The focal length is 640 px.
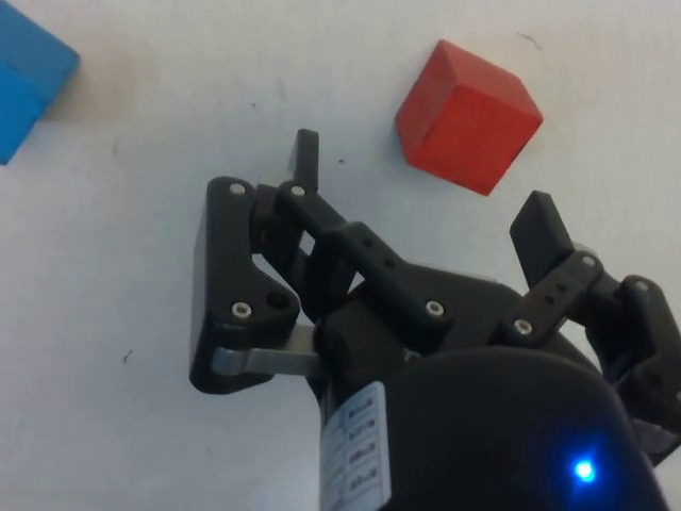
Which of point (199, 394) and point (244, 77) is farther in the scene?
point (199, 394)

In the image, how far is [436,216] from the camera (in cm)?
40.3

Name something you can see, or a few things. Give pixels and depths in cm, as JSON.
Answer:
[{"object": "blue cube", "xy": [28, 86], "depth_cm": 28.5}, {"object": "red cube", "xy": [466, 116], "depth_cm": 30.3}]

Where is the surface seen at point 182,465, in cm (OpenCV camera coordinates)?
(-13.7, 17.0, 55.7)

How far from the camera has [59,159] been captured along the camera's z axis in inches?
14.33

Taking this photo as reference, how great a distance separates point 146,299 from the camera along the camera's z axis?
434mm

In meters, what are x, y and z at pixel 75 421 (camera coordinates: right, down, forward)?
(-0.210, 0.121, 0.512)

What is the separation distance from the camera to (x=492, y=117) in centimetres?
30.4

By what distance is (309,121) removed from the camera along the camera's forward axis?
1.172 ft

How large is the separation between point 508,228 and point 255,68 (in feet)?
0.607

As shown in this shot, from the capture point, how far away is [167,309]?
44.0 cm

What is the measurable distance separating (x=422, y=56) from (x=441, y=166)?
0.205ft

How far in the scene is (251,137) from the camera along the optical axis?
36.1cm

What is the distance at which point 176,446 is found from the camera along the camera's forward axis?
0.540 m

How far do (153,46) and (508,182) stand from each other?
0.697 feet

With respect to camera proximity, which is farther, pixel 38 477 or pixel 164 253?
pixel 38 477

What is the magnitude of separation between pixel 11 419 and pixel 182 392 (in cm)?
13.7
